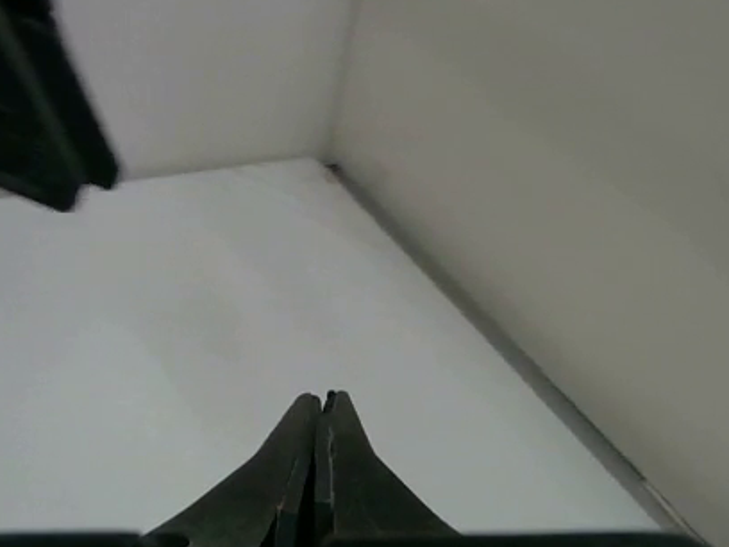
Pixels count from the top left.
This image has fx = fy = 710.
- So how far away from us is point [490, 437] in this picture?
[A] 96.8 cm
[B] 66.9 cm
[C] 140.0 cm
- B
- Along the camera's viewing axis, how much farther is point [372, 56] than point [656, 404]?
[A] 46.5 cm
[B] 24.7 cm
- B
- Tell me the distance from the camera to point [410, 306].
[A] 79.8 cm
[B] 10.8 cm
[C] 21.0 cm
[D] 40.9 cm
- A
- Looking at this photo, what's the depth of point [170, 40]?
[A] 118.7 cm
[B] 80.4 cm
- B
